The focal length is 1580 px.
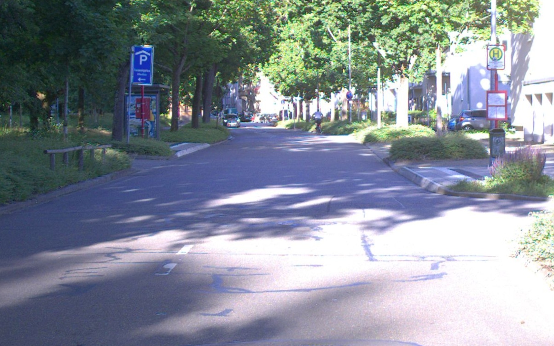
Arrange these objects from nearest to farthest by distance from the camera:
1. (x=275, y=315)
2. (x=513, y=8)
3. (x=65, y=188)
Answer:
(x=275, y=315) → (x=65, y=188) → (x=513, y=8)

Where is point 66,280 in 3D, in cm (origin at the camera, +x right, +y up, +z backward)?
(-189, -96, -1424)

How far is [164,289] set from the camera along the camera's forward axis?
13446mm

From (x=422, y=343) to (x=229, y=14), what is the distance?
216ft

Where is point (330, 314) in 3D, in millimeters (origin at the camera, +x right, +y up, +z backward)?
(397, -1049, -11769)

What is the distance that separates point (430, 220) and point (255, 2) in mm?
55414

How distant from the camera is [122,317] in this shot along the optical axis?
1168 centimetres

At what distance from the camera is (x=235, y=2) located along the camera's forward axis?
75.0 metres

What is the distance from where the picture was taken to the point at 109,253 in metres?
16.9

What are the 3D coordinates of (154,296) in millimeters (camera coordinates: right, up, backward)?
(-1001, -996, -12949)

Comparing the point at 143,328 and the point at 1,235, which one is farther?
the point at 1,235

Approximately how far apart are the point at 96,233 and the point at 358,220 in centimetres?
352

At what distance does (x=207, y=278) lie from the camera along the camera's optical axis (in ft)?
47.1

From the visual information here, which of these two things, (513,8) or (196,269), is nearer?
(196,269)

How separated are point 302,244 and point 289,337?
746 cm

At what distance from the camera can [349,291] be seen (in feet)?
44.0

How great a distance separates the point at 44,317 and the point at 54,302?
93 cm

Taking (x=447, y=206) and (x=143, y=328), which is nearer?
(x=143, y=328)

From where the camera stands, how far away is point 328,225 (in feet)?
66.3

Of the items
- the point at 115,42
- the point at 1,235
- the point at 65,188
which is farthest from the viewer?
the point at 115,42

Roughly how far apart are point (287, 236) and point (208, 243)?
1.29 m

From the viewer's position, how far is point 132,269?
15346 millimetres

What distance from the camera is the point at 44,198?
27.6 meters
